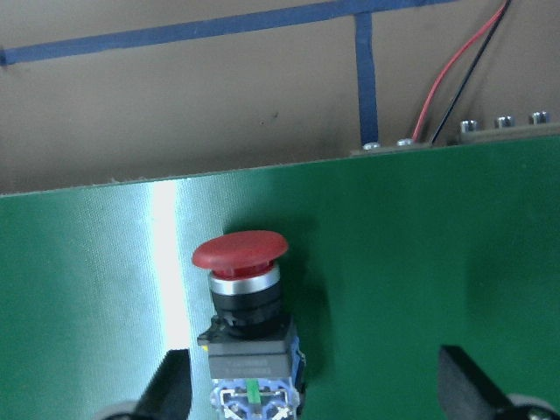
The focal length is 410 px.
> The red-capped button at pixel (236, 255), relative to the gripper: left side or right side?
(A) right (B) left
B
